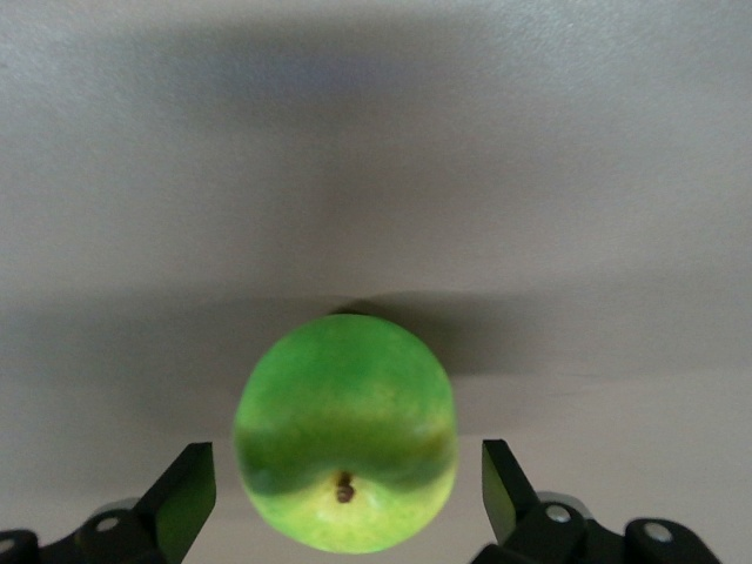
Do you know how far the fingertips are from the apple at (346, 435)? 0.023 m.
